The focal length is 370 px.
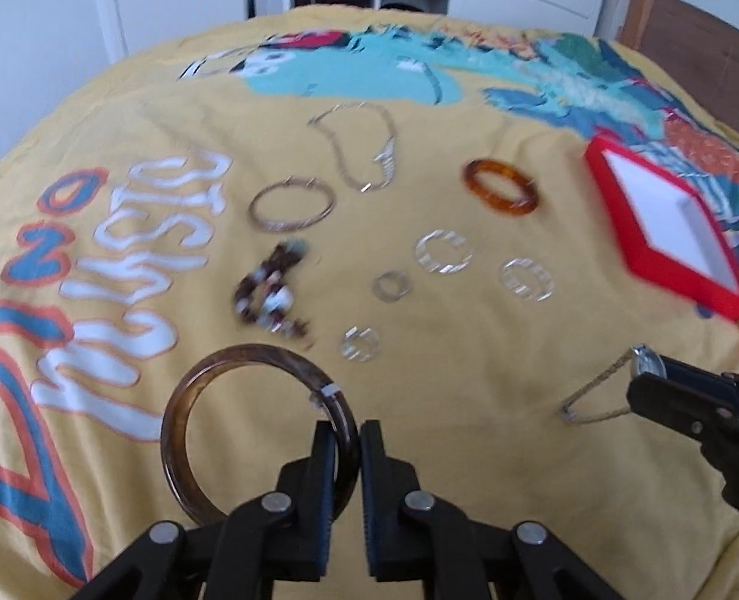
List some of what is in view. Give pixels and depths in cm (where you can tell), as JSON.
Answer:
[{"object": "amber bangle", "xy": [499, 194]}, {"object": "red box", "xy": [668, 221]}, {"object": "dark bangle", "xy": [211, 386]}, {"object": "thin bangle", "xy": [291, 209]}, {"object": "chain", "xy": [361, 154]}, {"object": "yellow bedspread", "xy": [472, 410], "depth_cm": 18.6}]

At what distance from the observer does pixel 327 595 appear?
4.72 inches

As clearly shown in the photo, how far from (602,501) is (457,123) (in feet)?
1.313

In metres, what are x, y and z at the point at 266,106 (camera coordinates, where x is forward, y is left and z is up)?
(0.392, 0.121, 0.241)

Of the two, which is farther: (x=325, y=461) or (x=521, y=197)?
(x=521, y=197)

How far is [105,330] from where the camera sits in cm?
18.5

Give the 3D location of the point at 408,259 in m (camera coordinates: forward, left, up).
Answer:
(0.254, -0.027, 0.028)

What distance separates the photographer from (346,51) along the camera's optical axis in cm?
55.9

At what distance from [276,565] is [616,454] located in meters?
0.210

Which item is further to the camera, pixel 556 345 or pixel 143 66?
pixel 143 66

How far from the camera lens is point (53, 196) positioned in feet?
0.929

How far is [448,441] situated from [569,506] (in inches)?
3.24

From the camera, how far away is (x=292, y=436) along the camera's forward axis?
0.166 m

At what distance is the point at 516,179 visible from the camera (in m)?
0.332

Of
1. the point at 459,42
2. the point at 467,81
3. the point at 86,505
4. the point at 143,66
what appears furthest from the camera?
the point at 459,42

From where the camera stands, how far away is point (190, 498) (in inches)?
4.22

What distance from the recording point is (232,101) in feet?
1.320

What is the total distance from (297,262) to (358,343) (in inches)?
3.01
